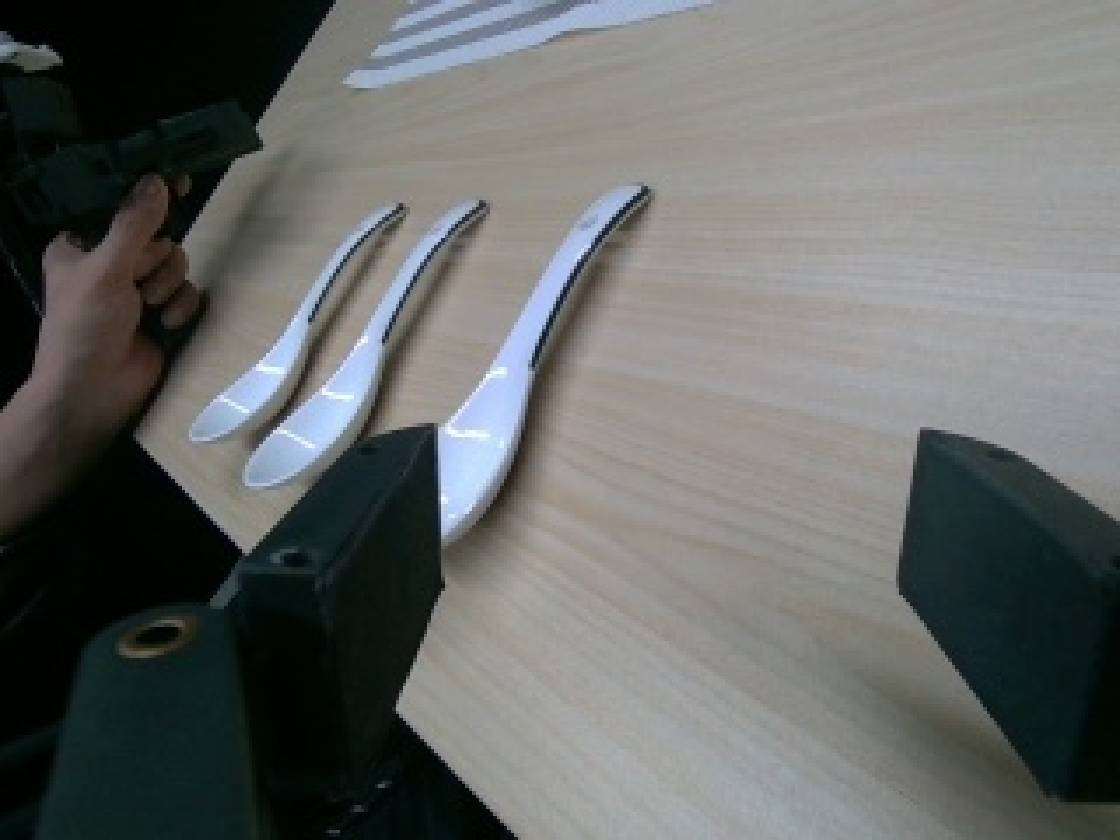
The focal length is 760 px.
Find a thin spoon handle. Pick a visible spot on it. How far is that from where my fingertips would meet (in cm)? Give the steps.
Where the fingertips would meet: pixel (656, 478), depth ≈ 11.2 cm
Thin spoon handle: pixel (540, 323), depth ≈ 21.5 cm
Forward = object depth - fingertip depth = 21.5 - 11.2 = 10.3 cm
Right of the fingertips ≈ -2.4 cm
Down from the fingertips ≈ -3.6 cm
Distance = √(forward² + right² + down²) = √(10.3² + (-2.4)² + (-3.6)²) = 11.2 cm
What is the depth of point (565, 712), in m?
0.167
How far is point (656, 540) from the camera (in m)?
0.172
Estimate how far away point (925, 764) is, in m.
0.119
